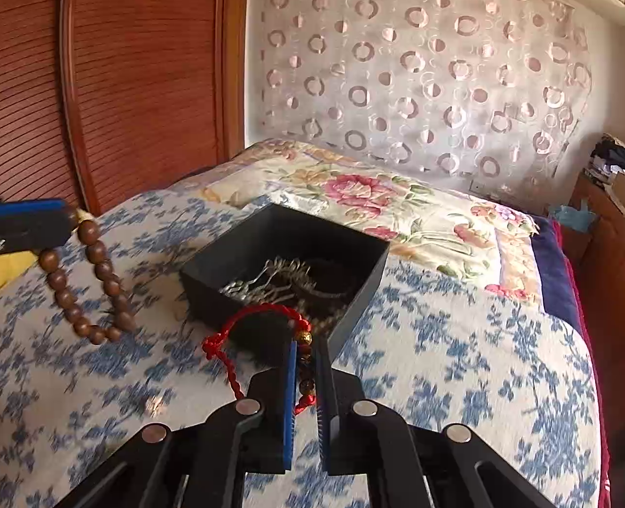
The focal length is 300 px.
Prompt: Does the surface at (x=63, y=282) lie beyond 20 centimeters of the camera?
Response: no

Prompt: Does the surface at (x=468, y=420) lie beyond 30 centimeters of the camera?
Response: no

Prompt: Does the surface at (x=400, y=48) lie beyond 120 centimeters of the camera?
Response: yes

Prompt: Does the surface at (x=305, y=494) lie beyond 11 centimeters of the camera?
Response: yes

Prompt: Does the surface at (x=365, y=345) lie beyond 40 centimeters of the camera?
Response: no

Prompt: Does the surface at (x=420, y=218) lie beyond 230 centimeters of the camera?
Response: no

